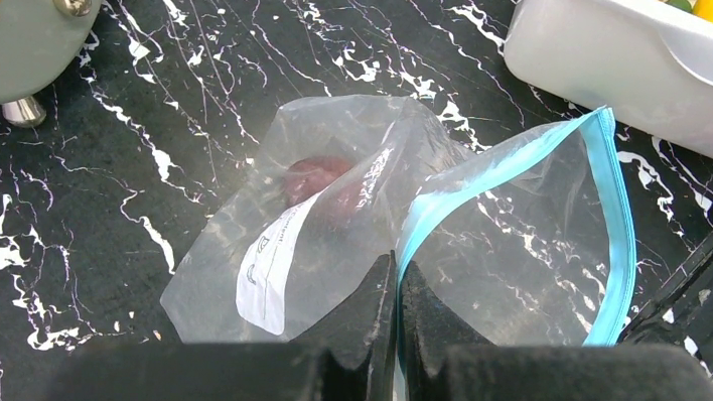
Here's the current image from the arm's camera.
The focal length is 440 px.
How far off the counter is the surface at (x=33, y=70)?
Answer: 4.8 centimetres
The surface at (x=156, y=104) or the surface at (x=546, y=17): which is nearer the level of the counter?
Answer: the surface at (x=156, y=104)
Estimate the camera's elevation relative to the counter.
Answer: 34.4 centimetres
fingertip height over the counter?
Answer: 19.7 centimetres
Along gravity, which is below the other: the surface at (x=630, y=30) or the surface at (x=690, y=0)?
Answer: the surface at (x=690, y=0)
